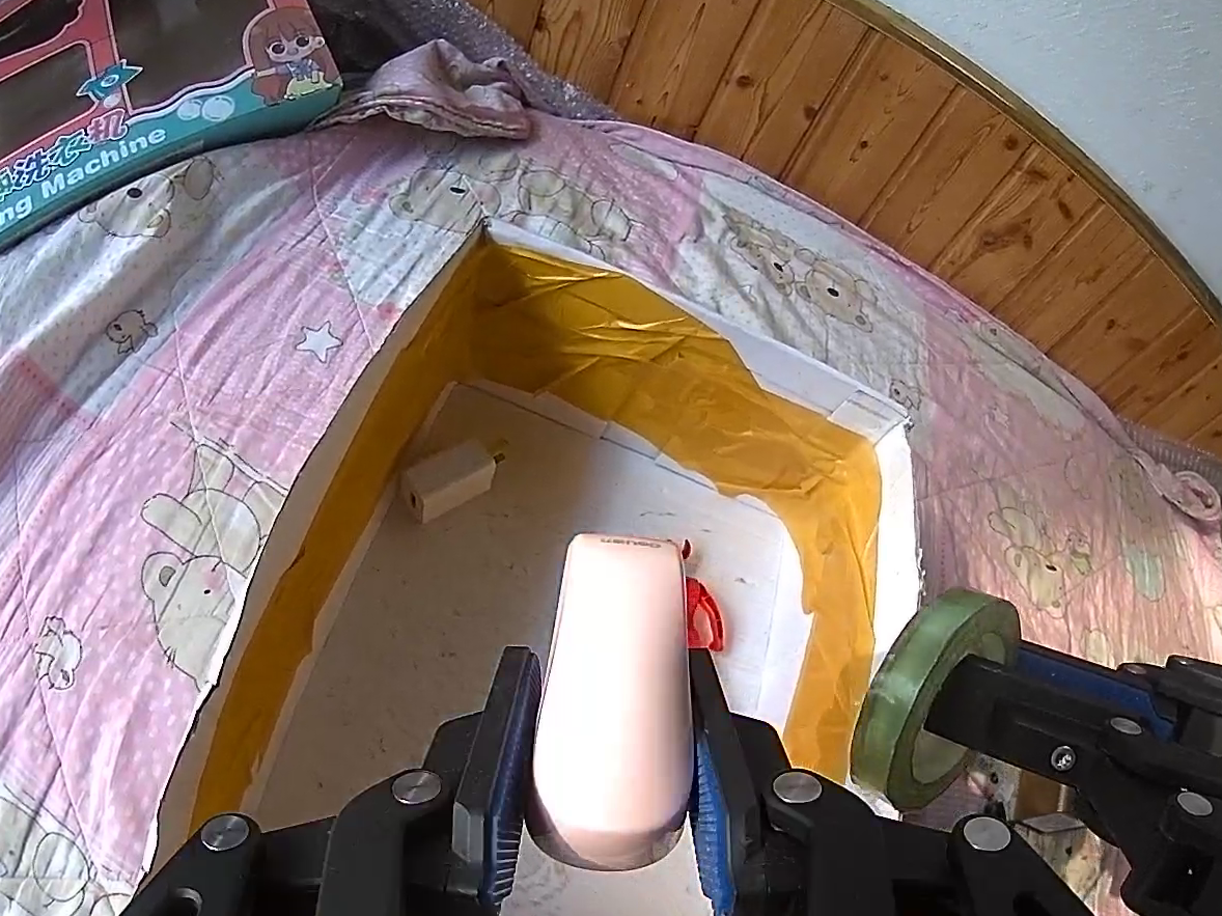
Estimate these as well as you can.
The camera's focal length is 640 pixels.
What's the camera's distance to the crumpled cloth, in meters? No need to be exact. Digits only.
0.42
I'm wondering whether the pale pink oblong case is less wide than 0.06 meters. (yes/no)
yes
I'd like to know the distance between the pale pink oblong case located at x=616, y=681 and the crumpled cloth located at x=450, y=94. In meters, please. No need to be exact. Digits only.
0.49
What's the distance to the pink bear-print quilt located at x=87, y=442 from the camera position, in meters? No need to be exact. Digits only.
0.27
